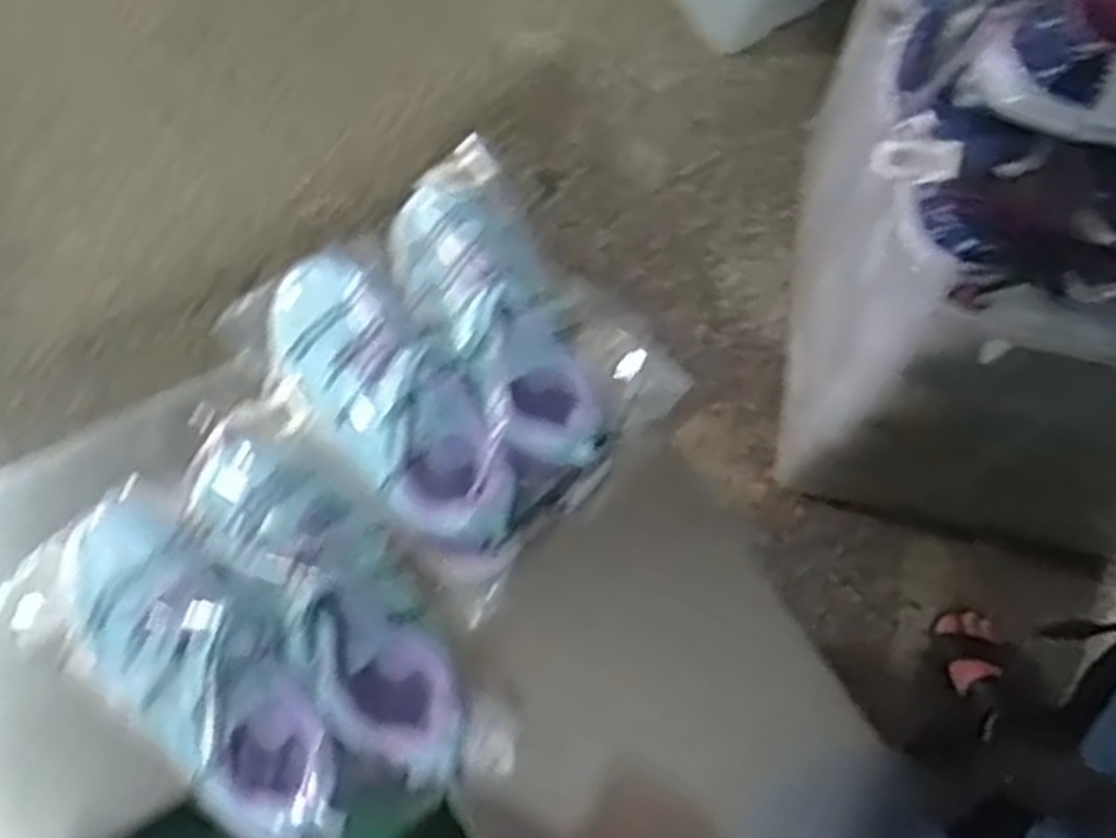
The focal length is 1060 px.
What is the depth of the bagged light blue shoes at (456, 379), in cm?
70.0
